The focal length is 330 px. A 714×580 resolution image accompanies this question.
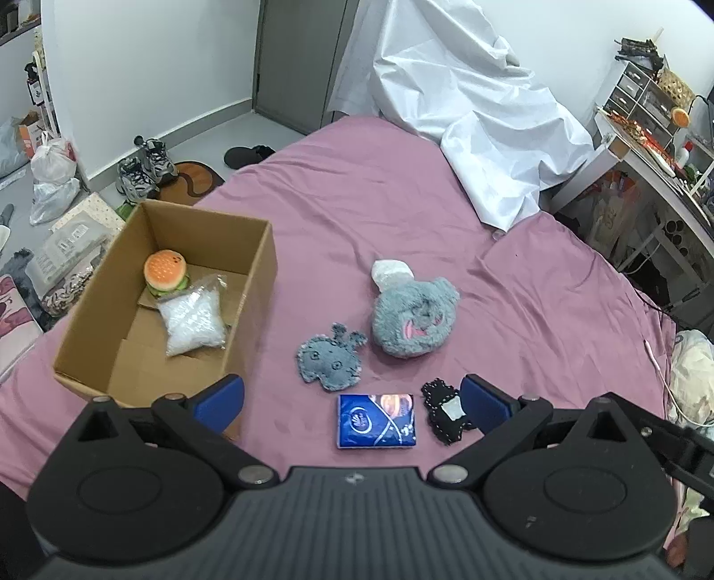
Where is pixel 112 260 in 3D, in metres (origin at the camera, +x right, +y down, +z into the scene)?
(-0.231, -0.036, 0.257)

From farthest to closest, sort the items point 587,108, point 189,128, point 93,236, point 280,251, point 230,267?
1. point 189,128
2. point 93,236
3. point 587,108
4. point 280,251
5. point 230,267

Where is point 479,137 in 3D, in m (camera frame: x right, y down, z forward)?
(0.272, -0.347, 0.625)

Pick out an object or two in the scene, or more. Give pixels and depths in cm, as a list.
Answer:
- bed (401, 187): 51.2 cm
- burger toy (165, 272): 31.0 cm
- blue tissue pack (377, 420): 28.5 cm
- crumpled white cover (468, 116): 62.0 cm
- fluffy grey plush (415, 316): 32.2 cm
- cardboard box (250, 285): 25.8 cm

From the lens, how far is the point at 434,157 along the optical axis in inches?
22.69

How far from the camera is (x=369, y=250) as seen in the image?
40.8 cm

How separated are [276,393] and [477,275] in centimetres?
30.0

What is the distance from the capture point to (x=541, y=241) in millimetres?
507

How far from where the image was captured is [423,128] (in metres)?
0.61

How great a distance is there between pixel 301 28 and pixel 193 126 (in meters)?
0.64

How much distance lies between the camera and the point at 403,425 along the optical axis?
28.4cm

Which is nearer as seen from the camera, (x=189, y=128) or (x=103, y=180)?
(x=103, y=180)

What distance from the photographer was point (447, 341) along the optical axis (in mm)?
363

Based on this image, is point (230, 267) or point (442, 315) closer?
point (442, 315)

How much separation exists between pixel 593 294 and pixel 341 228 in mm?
439

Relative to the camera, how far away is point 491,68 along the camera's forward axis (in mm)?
651

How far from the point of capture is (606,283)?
1.606 feet

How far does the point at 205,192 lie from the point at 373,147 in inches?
29.51
